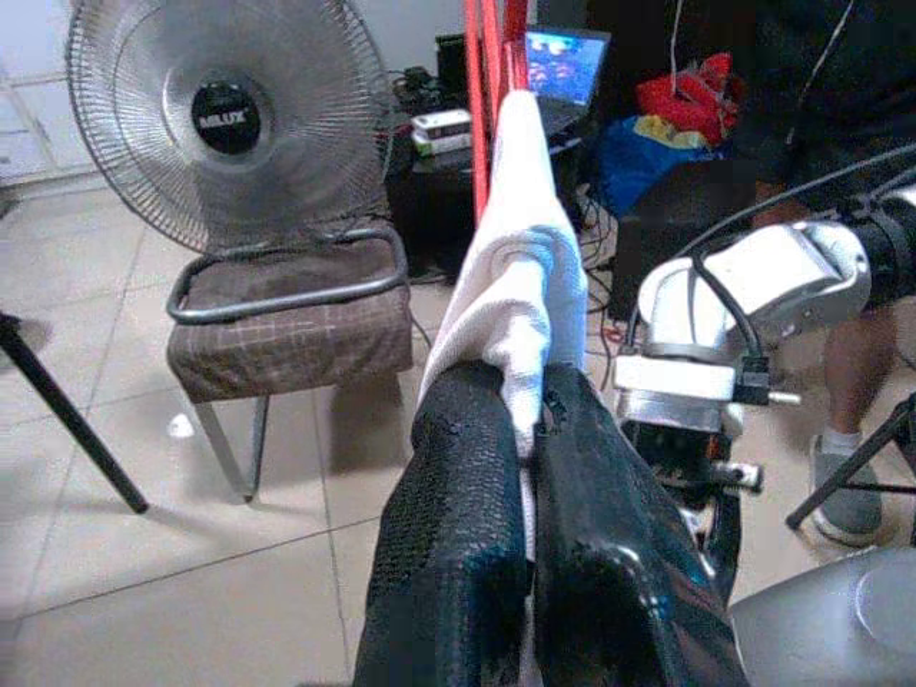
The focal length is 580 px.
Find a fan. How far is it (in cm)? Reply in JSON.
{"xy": [231, 115], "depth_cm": 85.9}
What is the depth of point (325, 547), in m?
1.128
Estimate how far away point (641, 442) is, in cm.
30.5
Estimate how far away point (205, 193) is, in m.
0.977
